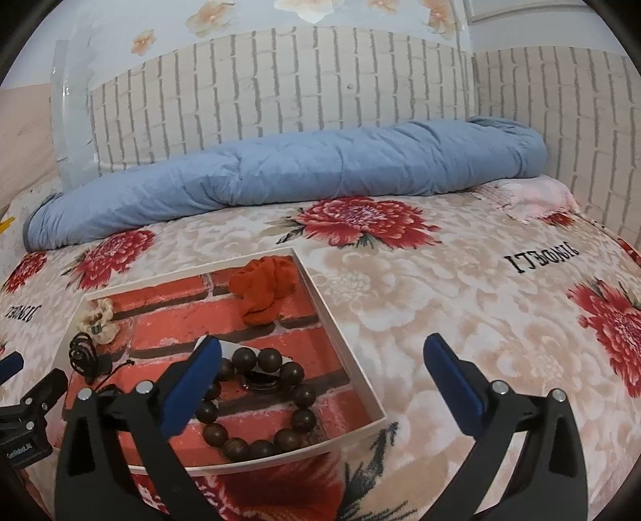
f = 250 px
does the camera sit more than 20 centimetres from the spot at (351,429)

no

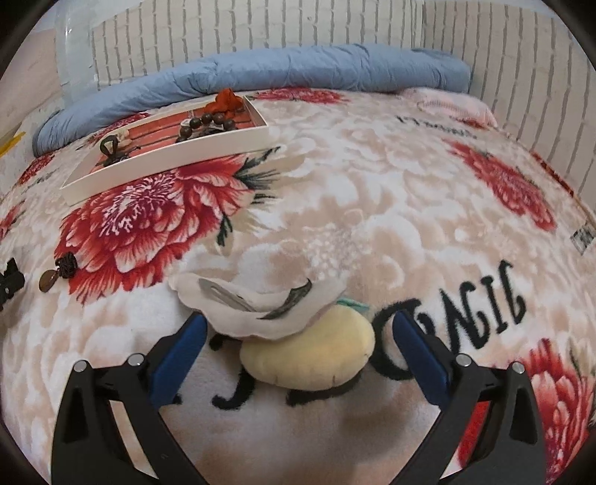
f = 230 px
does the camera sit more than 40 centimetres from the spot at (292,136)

no

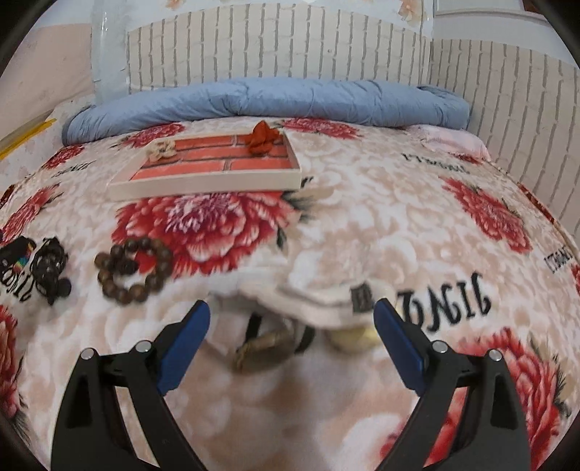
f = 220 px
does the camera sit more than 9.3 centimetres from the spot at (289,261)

yes

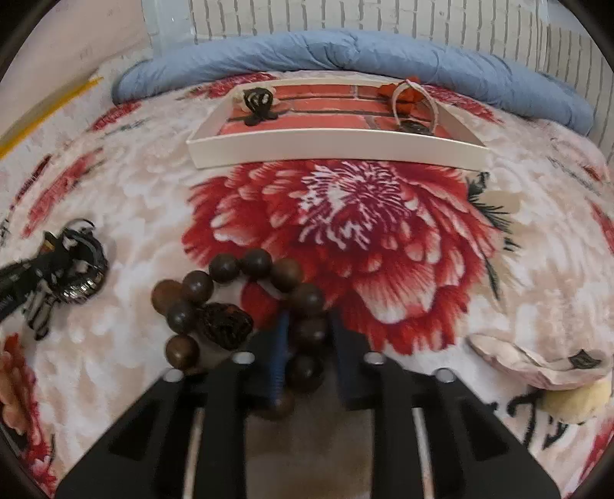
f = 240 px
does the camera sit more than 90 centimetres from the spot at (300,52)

no

